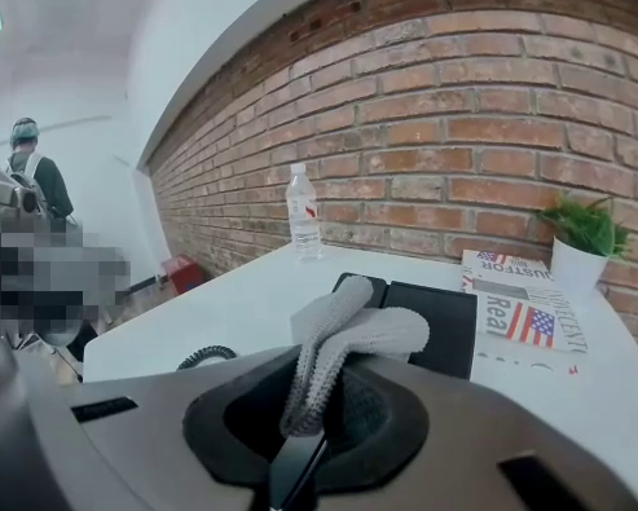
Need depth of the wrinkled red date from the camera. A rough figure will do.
not visible

Tell me the distance between the surface at (x=192, y=157) and the surface at (x=242, y=113). A rough figure will do.
22 inches

Can you see the cloth? True or false?
true

What is the true 3D distance from the surface at (x=253, y=152) to the surface at (x=234, y=267)? A rough figure will do.
24 inches

